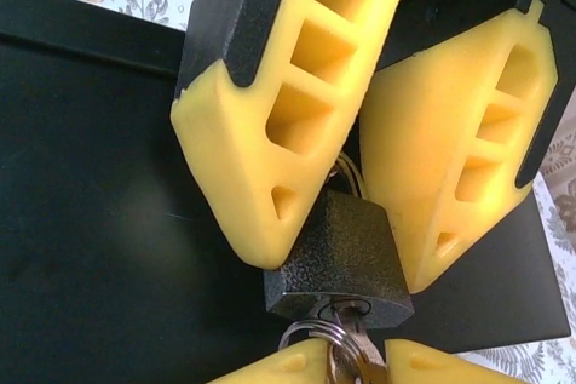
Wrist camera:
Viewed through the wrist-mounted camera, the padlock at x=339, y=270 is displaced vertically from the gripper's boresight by 1.8 centimetres up.
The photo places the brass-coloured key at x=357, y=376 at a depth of 8.8 centimetres.
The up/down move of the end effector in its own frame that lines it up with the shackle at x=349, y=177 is 2.2 centimetres up.
